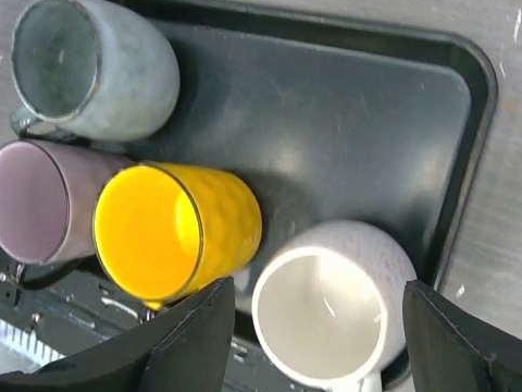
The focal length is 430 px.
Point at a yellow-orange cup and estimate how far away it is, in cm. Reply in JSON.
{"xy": [175, 225], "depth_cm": 33.9}
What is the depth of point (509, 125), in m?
0.27
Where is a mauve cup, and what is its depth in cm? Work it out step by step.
Pixel: (42, 186)
Endpoints: (39, 264), (62, 145)
Size in the image = √((62 − 39)² + (264 − 145)²) = 121 px
Actual size ≈ 8.6 cm
Distance from the camera = focal length × actual size ÷ size in the image = 430 × 8.6 ÷ 121 = 30.6 cm
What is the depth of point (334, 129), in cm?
30.5
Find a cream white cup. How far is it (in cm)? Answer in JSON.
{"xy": [327, 293], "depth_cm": 28.7}
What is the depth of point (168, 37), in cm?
34.2
